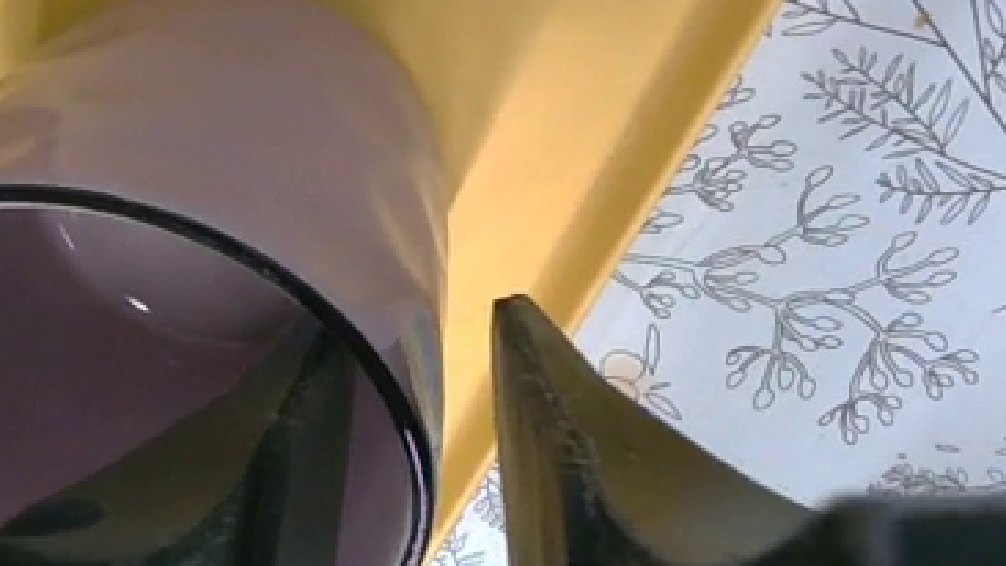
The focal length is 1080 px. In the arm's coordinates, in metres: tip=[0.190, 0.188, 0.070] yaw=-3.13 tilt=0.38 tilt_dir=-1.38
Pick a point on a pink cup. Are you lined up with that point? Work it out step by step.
Pink cup: at (207, 171)
Spot straight below the gripper: (422, 319)
Error right in the image ≈ -0.024 m
Error up in the image ≈ 0.030 m
Image right, in the arm's axes = (cos(yaw), sin(yaw)) = (cos(-3.13), sin(-3.13)) = (-1.000, -0.012)
Image up, in the arm's axes = (-sin(yaw), cos(yaw)) = (0.012, -1.000)
Move = error right · image right + error up · image up = -0.024 · (-1.000, -0.012) + 0.030 · (0.012, -1.000) = (0.024, -0.030) m
Goal = tip + move = (0.190, 0.188) + (0.024, -0.030) = (0.214, 0.158) m
Distance to move = √(0.024² + (-0.030)²) = 0.038 m
Lined up (within 0.02 m)? 0.038 ≥ 0.02, so no
